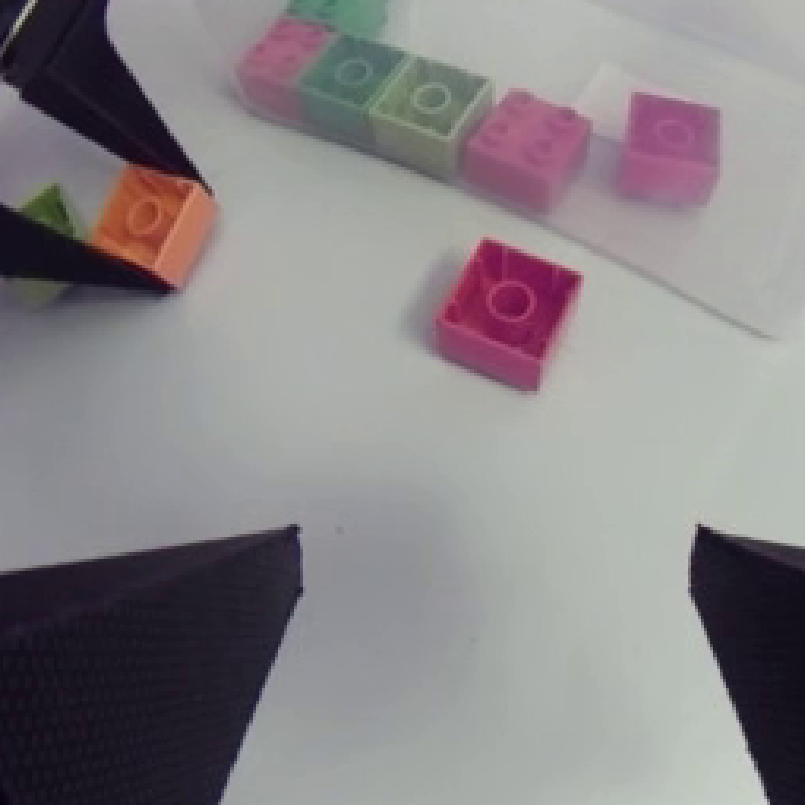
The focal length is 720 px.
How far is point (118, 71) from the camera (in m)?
0.18
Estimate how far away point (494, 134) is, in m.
0.21
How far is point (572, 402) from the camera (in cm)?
21.0
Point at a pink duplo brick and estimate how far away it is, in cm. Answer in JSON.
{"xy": [503, 317], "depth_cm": 20.2}
